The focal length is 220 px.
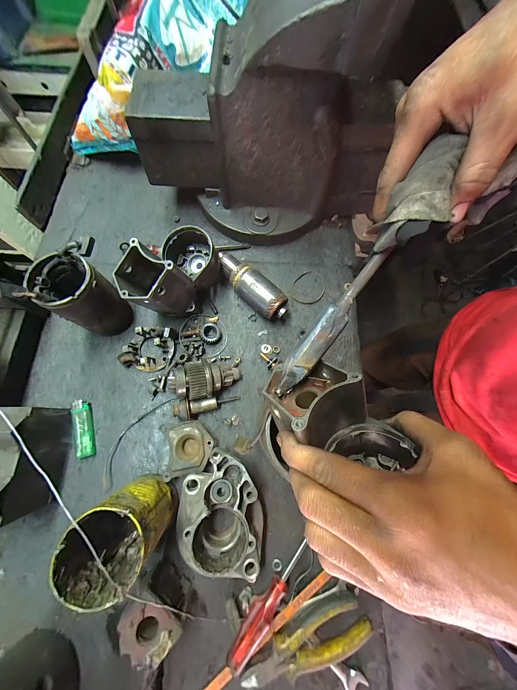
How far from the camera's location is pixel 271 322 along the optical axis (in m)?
0.38

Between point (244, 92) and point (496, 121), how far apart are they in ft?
0.82

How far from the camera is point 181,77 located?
0.32m

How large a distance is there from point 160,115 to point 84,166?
301 millimetres

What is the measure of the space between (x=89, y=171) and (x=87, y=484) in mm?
591

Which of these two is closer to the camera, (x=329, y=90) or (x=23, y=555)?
(x=329, y=90)

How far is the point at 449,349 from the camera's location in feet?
1.49

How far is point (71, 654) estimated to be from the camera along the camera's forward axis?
253 mm

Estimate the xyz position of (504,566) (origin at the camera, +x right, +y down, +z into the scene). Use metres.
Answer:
(0.114, 0.102, 0.103)

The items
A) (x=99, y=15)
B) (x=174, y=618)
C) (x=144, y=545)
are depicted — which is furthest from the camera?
(x=99, y=15)

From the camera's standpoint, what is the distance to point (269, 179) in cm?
35.1

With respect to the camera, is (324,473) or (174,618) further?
(174,618)

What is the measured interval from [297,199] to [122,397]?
1.397 feet

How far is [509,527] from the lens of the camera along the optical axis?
11.1 centimetres

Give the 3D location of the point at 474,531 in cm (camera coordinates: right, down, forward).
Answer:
(10.4, 8.9, 10.7)

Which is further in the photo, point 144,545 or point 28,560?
point 28,560

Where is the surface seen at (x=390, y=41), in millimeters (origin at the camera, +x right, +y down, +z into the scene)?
(120, -277, 203)

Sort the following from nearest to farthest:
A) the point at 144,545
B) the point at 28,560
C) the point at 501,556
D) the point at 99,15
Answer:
the point at 501,556 → the point at 144,545 → the point at 28,560 → the point at 99,15

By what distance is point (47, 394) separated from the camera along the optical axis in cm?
33.1

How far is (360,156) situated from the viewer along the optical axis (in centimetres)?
32.2

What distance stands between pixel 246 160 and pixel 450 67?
10.08 inches

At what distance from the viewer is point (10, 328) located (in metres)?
0.31

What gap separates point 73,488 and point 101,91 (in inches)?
24.52
